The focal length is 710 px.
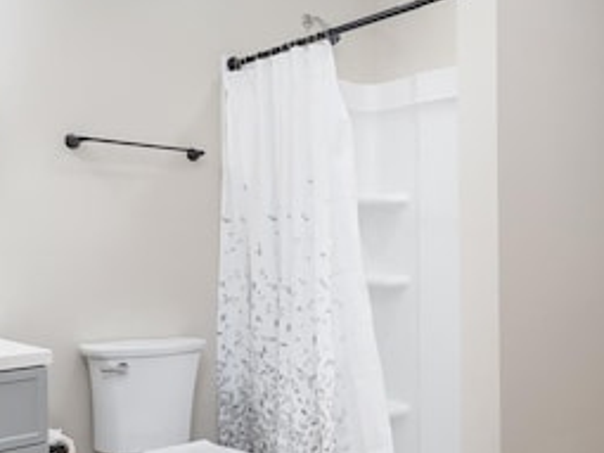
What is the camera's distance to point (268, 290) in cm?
247

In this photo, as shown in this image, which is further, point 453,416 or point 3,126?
point 453,416

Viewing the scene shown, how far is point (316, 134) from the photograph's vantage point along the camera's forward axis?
2294 millimetres

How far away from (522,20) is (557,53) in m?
0.20

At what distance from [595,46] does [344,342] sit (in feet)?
4.01

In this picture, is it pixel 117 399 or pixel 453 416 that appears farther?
pixel 453 416

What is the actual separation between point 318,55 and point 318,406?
3.71 feet

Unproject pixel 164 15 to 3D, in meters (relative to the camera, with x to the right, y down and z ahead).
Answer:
(-0.49, -0.77, 2.66)

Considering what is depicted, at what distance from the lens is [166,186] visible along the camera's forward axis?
2.65 meters

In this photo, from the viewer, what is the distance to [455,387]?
2.92 m

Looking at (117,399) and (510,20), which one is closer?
(510,20)

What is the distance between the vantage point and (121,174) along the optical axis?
2.55 meters

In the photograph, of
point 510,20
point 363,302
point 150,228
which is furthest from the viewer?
point 150,228

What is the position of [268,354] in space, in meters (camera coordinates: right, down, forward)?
(-0.11, 0.45, 2.45)

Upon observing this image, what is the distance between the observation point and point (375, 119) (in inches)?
130

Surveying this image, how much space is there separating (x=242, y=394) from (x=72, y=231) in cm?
82

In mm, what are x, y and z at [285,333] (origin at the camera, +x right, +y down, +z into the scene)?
(-48, 360, 2368)

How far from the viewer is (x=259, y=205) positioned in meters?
2.52

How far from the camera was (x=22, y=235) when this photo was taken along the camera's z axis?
2320 mm

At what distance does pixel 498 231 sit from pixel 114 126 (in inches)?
55.9

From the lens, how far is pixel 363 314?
7.23ft

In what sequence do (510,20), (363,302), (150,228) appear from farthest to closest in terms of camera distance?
(150,228) > (363,302) > (510,20)

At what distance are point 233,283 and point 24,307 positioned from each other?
2.33 feet
